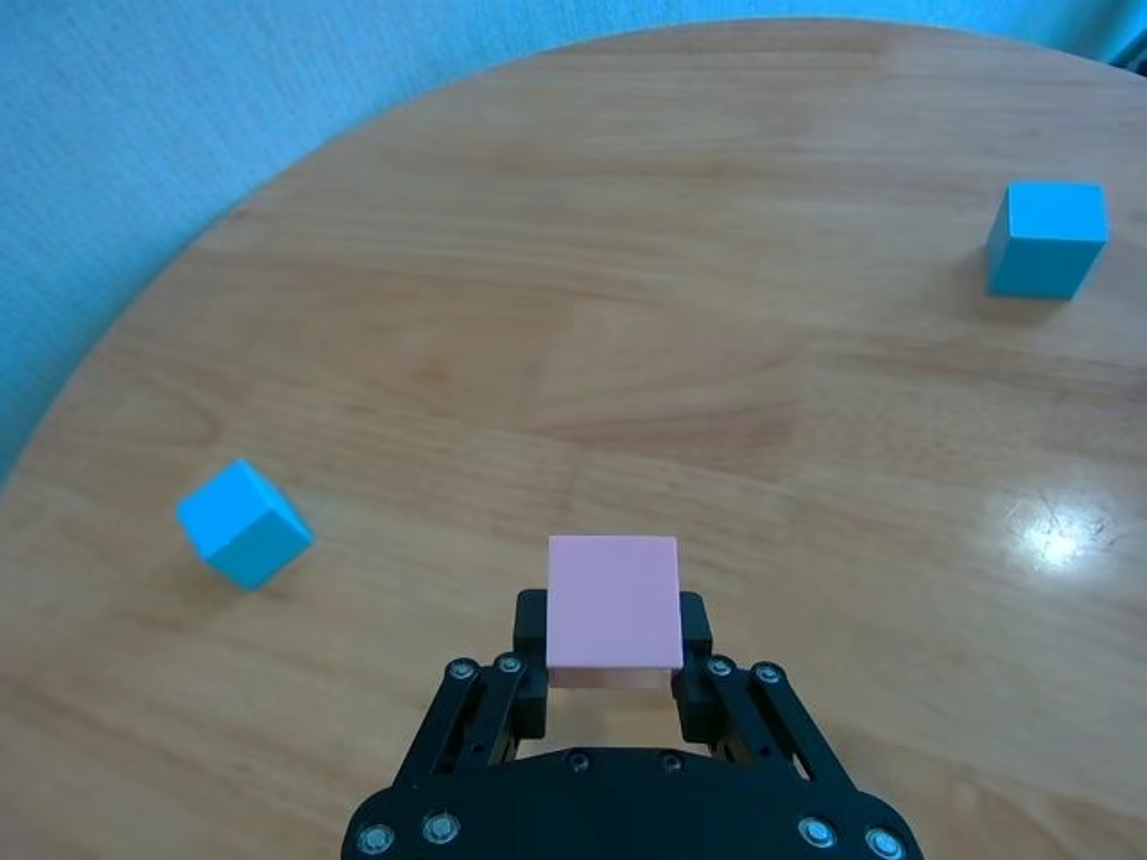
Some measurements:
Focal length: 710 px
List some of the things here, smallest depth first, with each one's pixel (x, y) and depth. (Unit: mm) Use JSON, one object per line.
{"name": "blue cube", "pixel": [239, 524], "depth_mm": 249}
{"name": "blue cube", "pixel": [1045, 239], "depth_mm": 249}

